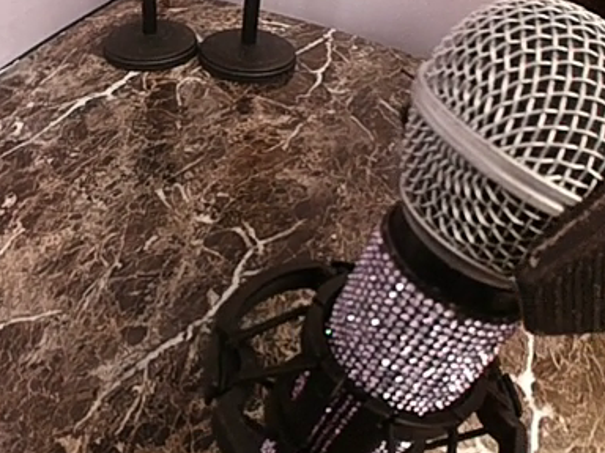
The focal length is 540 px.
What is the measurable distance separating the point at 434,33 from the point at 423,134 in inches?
26.94

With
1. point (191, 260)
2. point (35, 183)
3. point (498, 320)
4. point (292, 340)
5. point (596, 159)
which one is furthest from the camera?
point (35, 183)

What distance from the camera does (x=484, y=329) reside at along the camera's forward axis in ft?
0.34

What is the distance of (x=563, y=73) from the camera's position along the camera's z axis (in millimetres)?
79

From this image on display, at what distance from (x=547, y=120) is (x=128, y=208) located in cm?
37.3

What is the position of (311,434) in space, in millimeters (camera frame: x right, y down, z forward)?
(3, 55, 137)

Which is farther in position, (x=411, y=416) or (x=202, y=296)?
(x=202, y=296)

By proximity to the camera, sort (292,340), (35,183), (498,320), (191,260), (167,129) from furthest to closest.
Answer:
(167,129) → (35,183) → (191,260) → (292,340) → (498,320)

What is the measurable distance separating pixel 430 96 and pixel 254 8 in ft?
1.67

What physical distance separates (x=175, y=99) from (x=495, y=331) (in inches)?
18.51

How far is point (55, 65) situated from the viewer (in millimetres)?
548

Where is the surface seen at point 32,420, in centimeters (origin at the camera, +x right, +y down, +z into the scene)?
(-15.9, 11.4, 27.8)

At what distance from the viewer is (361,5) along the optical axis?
0.72m

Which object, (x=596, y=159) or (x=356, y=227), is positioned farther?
(x=356, y=227)

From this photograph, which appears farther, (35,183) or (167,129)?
(167,129)

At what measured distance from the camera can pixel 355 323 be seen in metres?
0.12

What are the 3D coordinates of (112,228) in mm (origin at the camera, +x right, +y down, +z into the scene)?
(-143, 1, 392)

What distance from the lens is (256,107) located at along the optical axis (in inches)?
20.68

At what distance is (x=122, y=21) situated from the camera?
2.089ft

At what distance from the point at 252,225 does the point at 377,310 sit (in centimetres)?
30.6

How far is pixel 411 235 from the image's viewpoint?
104 mm

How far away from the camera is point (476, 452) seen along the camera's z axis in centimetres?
30.7

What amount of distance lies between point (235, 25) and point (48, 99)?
0.866 ft
